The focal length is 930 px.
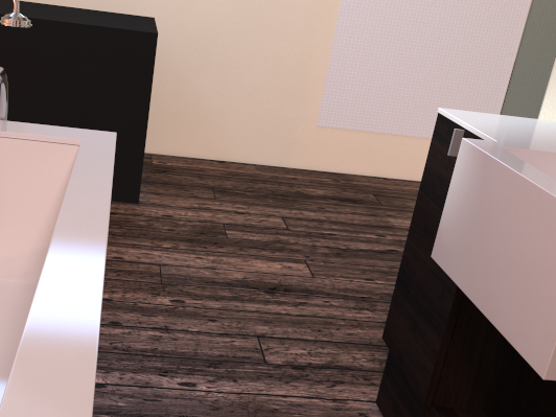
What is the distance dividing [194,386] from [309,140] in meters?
3.07

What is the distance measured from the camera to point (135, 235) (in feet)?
12.6

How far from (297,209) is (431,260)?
2350 mm

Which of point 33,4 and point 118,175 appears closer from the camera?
point 118,175

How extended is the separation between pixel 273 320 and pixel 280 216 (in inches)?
52.8

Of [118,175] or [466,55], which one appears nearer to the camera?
[118,175]

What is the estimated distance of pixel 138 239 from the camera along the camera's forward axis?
3.78m

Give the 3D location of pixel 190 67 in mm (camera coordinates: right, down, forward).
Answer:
(-489, -780, 5260)

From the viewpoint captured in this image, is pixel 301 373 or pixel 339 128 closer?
pixel 301 373

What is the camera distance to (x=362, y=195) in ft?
16.7

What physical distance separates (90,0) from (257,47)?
0.94 metres

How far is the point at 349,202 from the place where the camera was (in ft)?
16.1

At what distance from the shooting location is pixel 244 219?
429 cm

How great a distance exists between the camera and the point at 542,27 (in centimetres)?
521

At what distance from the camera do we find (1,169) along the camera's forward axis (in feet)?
7.70

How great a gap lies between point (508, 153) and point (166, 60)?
11.8 feet

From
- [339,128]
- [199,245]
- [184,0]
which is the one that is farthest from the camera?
[339,128]

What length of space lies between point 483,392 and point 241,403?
671mm

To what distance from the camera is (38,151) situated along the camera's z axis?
2.36 metres

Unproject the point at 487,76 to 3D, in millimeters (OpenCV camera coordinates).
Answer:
(1206, -750, 5515)

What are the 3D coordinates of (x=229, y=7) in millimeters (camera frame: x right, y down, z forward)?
(-269, -1087, 5197)

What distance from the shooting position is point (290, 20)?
17.3ft

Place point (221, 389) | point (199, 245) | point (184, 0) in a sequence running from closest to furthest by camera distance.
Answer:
point (221, 389) → point (199, 245) → point (184, 0)
